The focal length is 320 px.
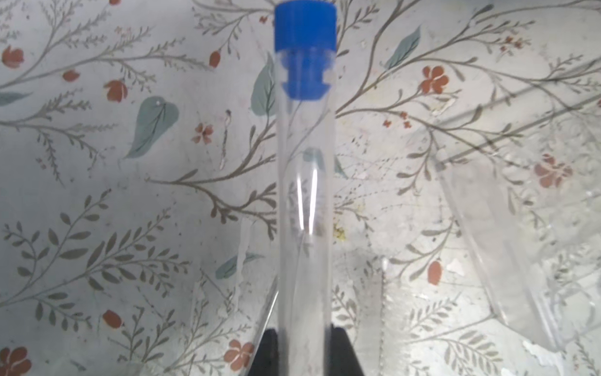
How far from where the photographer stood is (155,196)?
0.163m

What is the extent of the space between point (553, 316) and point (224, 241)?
0.167 m

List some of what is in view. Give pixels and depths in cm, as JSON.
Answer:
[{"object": "floral bench", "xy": [39, 173], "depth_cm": 16.1}]

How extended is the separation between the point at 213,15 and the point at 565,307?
228mm

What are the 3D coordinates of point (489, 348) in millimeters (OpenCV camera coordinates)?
(93, 72, 165)

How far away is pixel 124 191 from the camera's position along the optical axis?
162 mm

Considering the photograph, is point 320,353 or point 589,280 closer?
point 320,353

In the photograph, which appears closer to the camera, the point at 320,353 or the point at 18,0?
the point at 320,353

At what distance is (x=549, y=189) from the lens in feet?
0.552

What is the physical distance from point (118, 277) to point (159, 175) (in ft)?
0.160

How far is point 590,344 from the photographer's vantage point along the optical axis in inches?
6.54

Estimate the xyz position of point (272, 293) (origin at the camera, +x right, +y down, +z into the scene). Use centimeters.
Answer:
(-1.3, 4.7, 16.3)

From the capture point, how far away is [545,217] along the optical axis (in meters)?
0.168

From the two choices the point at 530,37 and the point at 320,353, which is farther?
the point at 530,37

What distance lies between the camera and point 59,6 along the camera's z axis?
165 millimetres

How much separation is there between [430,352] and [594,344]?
83mm

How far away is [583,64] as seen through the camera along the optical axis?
0.570 ft

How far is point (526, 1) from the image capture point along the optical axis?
17.5 cm
